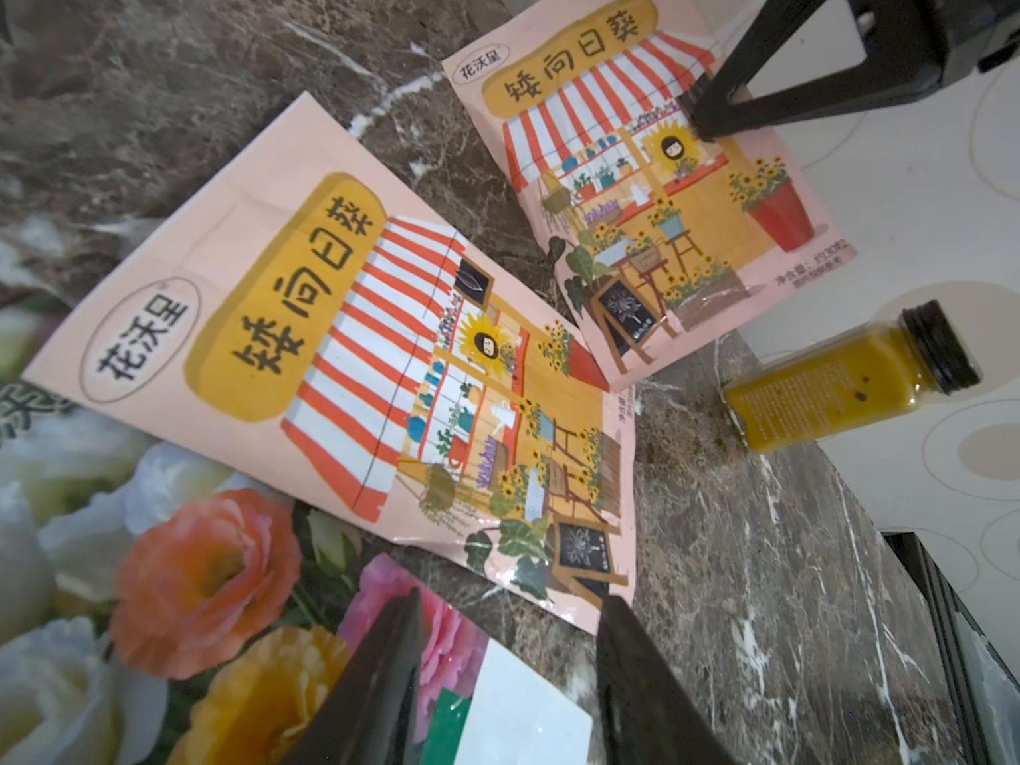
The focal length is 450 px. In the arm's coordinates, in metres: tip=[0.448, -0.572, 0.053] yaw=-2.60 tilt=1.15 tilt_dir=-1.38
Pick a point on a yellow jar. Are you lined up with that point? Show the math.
Yellow jar: at (866, 375)
Going straight down, the gripper lands at: (434, 626)
Offset right in the picture: about 0.194 m
Offset up in the picture: about 0.105 m
Picture right, in the arm's axes = (cos(yaw), sin(yaw)) = (cos(-2.60), sin(-2.60)) = (-0.857, -0.516)
Picture up, in the arm's axes = (-sin(yaw), cos(yaw)) = (0.516, -0.857)
Move = offset right * picture right + offset up * picture up = 0.194 * (-0.857, -0.516) + 0.105 * (0.516, -0.857) = (-0.112, -0.190) m
Target = tip + move = (0.448, -0.572) + (-0.112, -0.190) = (0.336, -0.762) m
Length of the move = sqrt((-0.112)^2 + (-0.190)^2) = 0.221 m
Lined up (within 0.02 m)? 0.221 >= 0.02, so no
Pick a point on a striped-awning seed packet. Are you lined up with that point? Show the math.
Striped-awning seed packet: at (308, 334)
Going straight down, the gripper lands at: (434, 626)
Offset right in the picture: about -0.048 m
Offset up in the picture: about 0.064 m
Picture right, in the arm's axes = (cos(yaw), sin(yaw)) = (cos(-2.60), sin(-2.60)) = (-0.857, -0.516)
Picture up, in the arm's axes = (-sin(yaw), cos(yaw)) = (0.516, -0.857)
Move = offset right * picture right + offset up * picture up = -0.048 * (-0.857, -0.516) + 0.064 * (0.516, -0.857) = (0.074, -0.030) m
Target = tip + move = (0.448, -0.572) + (0.074, -0.030) = (0.522, -0.602) m
Length of the move = sqrt(0.074^2 + (-0.030)^2) = 0.080 m
Lined up (within 0.02 m)? 0.080 >= 0.02, so no
